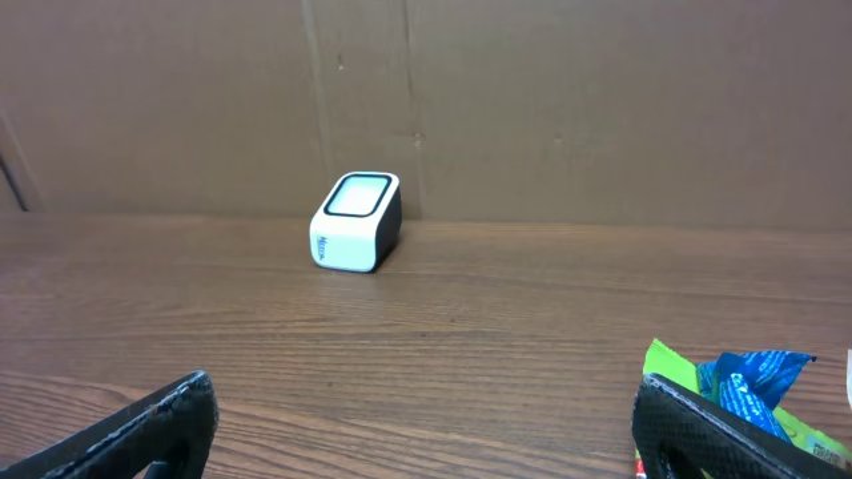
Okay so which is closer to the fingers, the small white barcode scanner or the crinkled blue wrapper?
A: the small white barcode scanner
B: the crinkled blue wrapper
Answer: B: the crinkled blue wrapper
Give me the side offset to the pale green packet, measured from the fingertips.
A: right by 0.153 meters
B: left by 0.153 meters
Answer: A: right by 0.153 meters
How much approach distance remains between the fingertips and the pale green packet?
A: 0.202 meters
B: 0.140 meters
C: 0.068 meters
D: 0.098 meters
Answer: B: 0.140 meters
